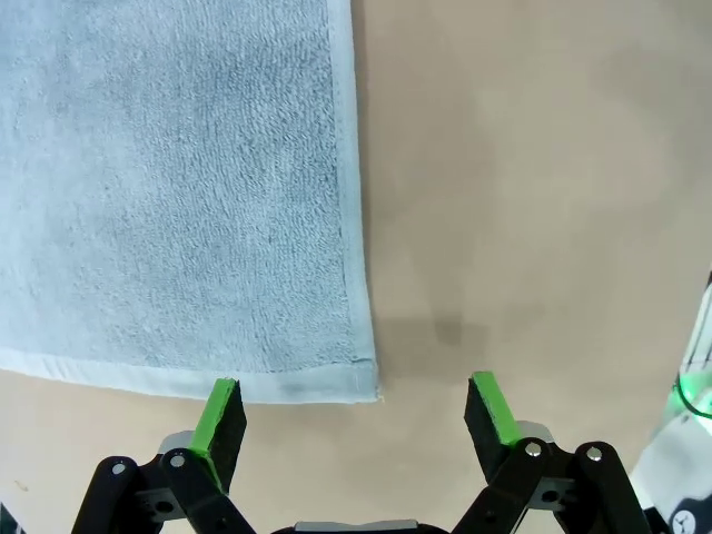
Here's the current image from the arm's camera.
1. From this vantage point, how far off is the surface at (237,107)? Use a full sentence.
In camera coordinates, the surface at (237,107) has a depth of 12.9 centimetres.
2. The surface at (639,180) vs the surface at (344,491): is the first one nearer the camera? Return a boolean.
true
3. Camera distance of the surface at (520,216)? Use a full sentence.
From where the picture was taken, the surface at (520,216) is about 13.8 centimetres away.
